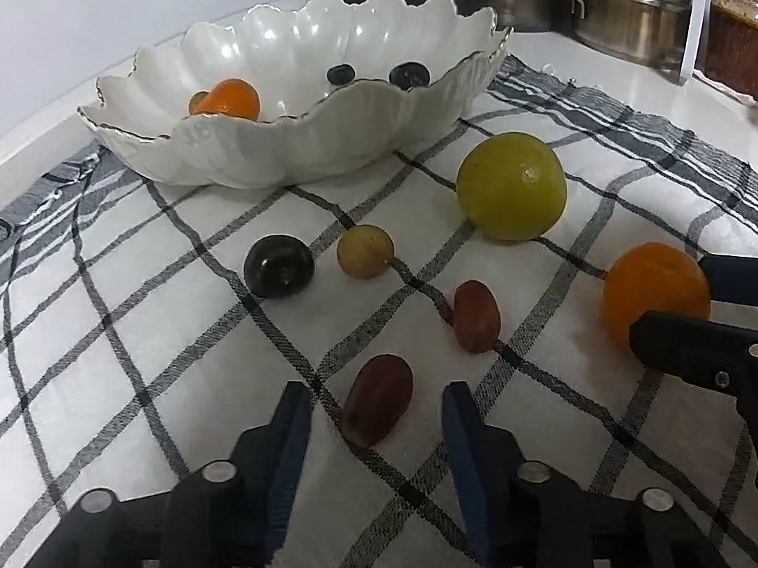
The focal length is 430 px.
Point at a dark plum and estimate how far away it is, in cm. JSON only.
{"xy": [279, 265], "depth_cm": 16.4}
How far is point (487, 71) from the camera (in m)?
0.200
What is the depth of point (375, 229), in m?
0.174
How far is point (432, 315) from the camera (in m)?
0.164
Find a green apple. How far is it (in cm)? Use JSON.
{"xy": [509, 185], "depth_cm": 16.1}
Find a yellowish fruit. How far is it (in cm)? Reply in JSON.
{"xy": [366, 250], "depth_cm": 17.0}
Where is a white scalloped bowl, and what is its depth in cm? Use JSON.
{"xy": [312, 148], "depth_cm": 17.7}
